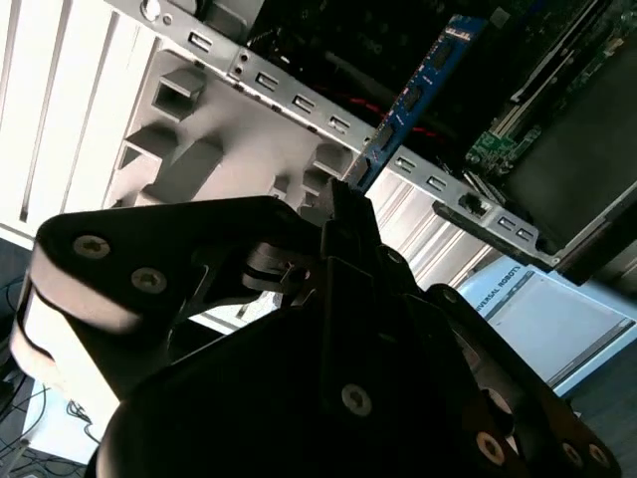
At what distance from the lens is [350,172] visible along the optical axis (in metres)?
0.168

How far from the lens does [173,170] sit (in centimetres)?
32.5

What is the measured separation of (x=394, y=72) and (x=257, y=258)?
287mm

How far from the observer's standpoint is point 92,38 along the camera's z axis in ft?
1.148

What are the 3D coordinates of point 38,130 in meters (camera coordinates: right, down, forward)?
(-0.284, -0.107, 0.397)

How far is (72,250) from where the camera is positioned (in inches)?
2.92

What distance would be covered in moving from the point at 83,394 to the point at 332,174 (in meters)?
0.311

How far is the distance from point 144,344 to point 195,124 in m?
0.347

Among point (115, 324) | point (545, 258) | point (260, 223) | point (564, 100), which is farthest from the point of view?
point (564, 100)

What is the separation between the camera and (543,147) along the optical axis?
1.172 ft

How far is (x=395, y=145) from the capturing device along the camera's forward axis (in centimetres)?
15.6

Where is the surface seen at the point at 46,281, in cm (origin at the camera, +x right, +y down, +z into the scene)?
(-5.1, 0.8, 7.3)

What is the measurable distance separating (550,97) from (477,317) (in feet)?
1.022

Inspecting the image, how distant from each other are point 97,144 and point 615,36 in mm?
483

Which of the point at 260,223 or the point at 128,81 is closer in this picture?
the point at 260,223

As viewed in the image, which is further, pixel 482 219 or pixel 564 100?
pixel 564 100

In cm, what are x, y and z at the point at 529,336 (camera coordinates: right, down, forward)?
(26.0, 12.3, 48.0)

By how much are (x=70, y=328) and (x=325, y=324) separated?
4.8 cm

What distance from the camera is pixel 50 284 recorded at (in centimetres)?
7.3

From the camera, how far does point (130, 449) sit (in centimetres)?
5.1

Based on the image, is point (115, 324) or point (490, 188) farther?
point (490, 188)

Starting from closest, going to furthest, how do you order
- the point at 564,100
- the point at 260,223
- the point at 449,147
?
the point at 260,223 < the point at 449,147 < the point at 564,100

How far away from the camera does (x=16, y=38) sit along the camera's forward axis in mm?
353
